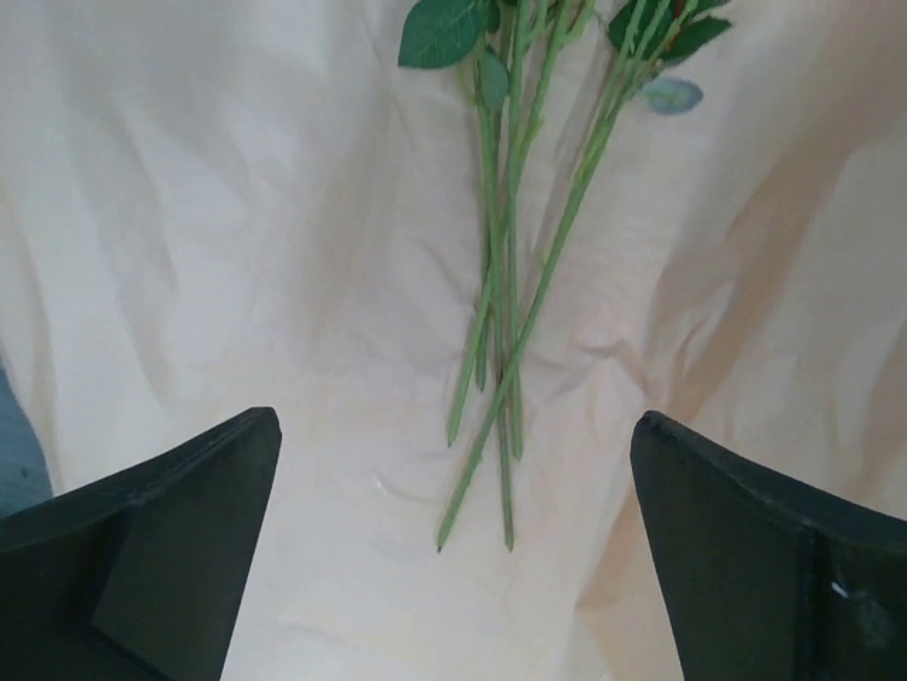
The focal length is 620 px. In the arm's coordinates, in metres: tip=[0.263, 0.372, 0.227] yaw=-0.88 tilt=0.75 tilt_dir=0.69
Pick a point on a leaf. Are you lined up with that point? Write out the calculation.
Leaf: pixel (441, 36)
Where the gripper would land if lowered straight down: (456, 335)
Gap right in the picture ≈ -0.005 m
Gap up in the picture ≈ 0.143 m
Picture right, in the arm's axes = (cos(yaw), sin(yaw)) = (cos(-0.88), sin(-0.88)) = (0.637, -0.771)
Picture up, in the arm's axes = (-sin(yaw), cos(yaw)) = (0.771, 0.637)
Move = gap right × picture right + gap up × picture up = -0.005 × (0.637, -0.771) + 0.143 × (0.771, 0.637) = (0.107, 0.095) m
Target = tip + move = (0.263, 0.372) + (0.107, 0.095) = (0.370, 0.467) m
Distance to move = √(0.107² + 0.095²) = 0.143 m
Lined up (within 0.02 m)? 0.143 ≥ 0.02, so no
